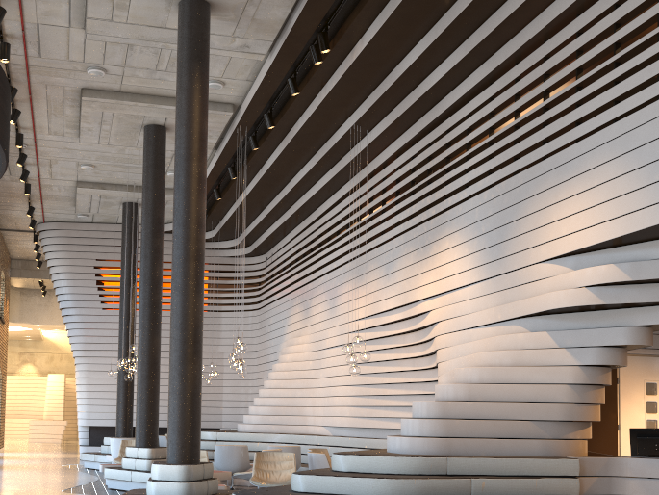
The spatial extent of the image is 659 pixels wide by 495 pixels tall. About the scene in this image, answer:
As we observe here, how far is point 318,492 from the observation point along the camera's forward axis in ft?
24.7

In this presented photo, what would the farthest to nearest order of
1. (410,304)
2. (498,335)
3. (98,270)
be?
(98,270) > (410,304) > (498,335)

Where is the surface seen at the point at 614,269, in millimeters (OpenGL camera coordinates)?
(2579, -211, -7933)

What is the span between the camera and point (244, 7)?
1030 centimetres

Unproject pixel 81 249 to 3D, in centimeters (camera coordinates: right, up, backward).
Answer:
(-642, -5, -2178)

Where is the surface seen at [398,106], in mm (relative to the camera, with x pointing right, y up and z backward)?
(942, 1918, -12150)

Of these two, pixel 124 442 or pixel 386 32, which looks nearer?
pixel 386 32

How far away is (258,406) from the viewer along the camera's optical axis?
16.9 m

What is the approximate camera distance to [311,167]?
15.2 meters

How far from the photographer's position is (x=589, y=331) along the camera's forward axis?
837cm

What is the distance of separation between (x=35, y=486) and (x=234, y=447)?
3410 mm

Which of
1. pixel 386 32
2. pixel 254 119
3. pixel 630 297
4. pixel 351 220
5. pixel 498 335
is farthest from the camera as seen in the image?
pixel 351 220

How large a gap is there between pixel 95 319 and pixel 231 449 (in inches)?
367

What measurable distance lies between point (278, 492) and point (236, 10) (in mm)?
5753

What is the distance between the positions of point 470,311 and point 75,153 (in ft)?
30.0

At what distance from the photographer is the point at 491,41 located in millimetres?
9864

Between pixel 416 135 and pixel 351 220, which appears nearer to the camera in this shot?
pixel 416 135

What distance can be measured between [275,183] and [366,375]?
4643 millimetres

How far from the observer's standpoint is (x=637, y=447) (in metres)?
8.66

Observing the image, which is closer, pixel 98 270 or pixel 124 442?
pixel 124 442

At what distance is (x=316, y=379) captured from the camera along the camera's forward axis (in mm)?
16113

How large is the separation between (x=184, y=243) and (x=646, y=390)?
584 centimetres

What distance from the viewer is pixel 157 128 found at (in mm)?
14197
